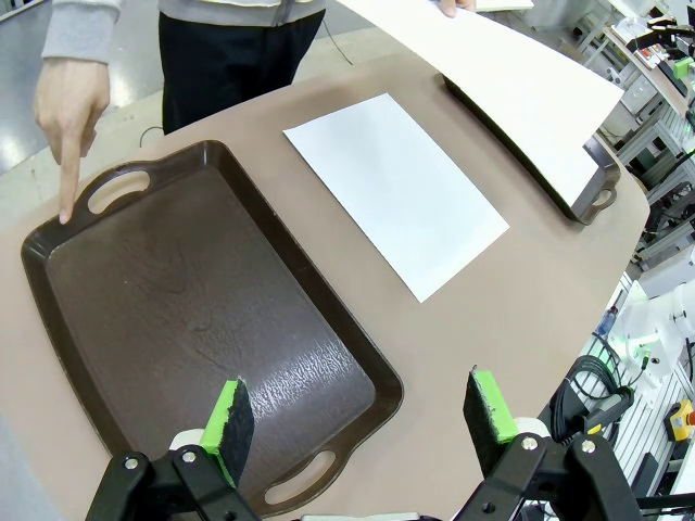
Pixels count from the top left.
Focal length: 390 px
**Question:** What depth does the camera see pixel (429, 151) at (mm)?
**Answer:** 580 mm

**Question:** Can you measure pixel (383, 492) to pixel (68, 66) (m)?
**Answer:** 0.536 m

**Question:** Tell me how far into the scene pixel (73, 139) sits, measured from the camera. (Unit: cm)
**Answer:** 29.9 cm

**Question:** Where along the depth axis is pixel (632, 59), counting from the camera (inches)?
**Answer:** 51.0 in

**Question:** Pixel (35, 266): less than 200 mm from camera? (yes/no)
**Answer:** no

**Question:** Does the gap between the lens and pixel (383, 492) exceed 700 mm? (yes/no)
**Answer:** no

